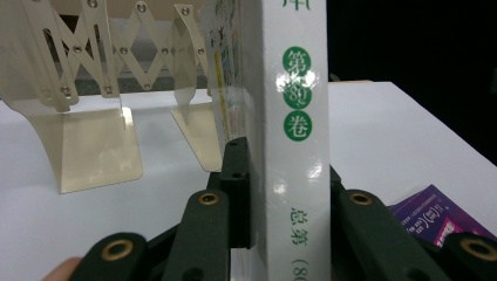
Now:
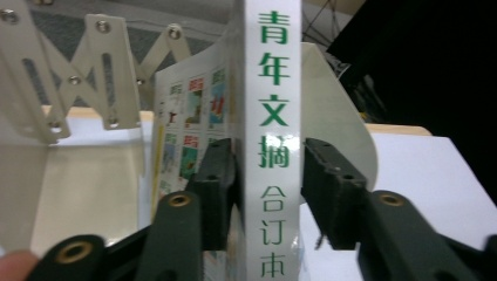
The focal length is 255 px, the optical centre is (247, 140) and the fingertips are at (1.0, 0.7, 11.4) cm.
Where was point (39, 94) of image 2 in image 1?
[55, 61]
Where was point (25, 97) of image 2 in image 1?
[45, 64]
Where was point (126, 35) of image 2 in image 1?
[106, 9]
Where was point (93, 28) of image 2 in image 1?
[86, 3]
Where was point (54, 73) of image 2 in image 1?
[64, 42]
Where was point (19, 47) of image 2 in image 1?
[40, 18]
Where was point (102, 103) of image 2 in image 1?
[99, 71]
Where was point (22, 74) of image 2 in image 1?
[44, 42]
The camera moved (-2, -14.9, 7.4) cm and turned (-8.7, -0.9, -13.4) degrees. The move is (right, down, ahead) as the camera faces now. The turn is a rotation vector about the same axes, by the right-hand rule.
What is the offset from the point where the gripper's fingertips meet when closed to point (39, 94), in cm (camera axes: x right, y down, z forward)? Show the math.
In image 1: (55, 61)
Lens distortion: small
With the camera's turn undone = (55, 61) rotated by (8.7, 0.9, 13.4) degrees = (77, -28)
Disparity in y = -28 − 94 = -122 px
Pixels from centre = -28 − 140 = -168 px
Depth = (focal length × move down − pixels from centre × move ahead) / disparity = (255 × (-14.9) − (-168) × 7.4) / (-122) = (-3799.5 − (-1243.2)) / (-122) = -2556.3 / (-122) = 21.0 cm
Right of the camera ≈ -17.4 cm
Down from the camera ≈ -3.9 cm
Offset = (right, down, depth) − fingertips = (-17.4, -3.9, 21.0) − (1.0, 0.7, 11.4) = (-18.4, -4.6, 9.6) cm
If I closed now, would that point be between the fingertips? no
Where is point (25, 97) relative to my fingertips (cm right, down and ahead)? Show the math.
In image 1: (45, 64)
Lens distortion: small
With the camera's turn undone = (45, 64) rotated by (8.7, 0.9, 13.4) degrees = (66, -27)
Disparity in y = -27 − 97 = -124 px
Pixels from centre = -27 − 140 = -167 px
Depth = (focal length × move down − pixels from centre × move ahead) / disparity = (255 × (-14.9) − (-167) × 7.4) / (-124) = (-3799.5 − (-1235.8)) / (-124) = -2563.7 / (-124) = 20.7 cm
Right of the camera ≈ -18.3 cm
Down from the camera ≈ -3.5 cm
Offset = (right, down, depth) − fingertips = (-18.3, -3.5, 20.7) − (1.0, 0.7, 11.4) = (-19.3, -4.2, 9.3) cm
If I closed now, would that point be between the fingertips? no
